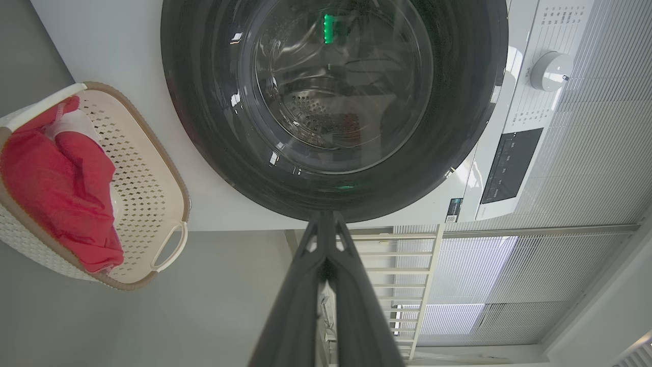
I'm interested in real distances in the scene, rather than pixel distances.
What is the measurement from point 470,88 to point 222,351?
1156 millimetres

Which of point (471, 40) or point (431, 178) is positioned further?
point (431, 178)

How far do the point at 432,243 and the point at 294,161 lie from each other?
5.409ft

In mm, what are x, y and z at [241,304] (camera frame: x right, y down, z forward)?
(-389, 493, 1132)

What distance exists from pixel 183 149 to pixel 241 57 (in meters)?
0.209

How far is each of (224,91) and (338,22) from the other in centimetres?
20.6

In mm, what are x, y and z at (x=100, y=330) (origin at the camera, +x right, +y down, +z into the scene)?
(-449, 266, 471)

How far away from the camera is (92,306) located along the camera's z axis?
1.496 ft

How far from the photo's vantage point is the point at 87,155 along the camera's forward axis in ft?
1.219

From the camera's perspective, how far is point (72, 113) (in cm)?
36.2

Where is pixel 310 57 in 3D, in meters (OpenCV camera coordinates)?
(-0.027, -0.230, 0.408)

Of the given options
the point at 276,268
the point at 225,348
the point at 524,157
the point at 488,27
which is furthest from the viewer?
the point at 276,268

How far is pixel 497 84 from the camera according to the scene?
0.336 meters

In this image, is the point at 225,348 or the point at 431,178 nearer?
the point at 431,178

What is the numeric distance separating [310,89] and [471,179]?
1.095ft

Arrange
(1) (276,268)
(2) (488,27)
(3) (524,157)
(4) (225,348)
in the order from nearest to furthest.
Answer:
(2) (488,27)
(3) (524,157)
(4) (225,348)
(1) (276,268)

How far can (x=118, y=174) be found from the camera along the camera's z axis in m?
0.476

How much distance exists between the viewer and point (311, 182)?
0.513 metres

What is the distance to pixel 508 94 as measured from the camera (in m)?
0.378

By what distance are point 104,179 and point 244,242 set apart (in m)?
0.798

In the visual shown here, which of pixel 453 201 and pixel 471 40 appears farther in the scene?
pixel 453 201

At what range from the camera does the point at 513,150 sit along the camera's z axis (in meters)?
0.418

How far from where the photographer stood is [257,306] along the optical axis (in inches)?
51.73
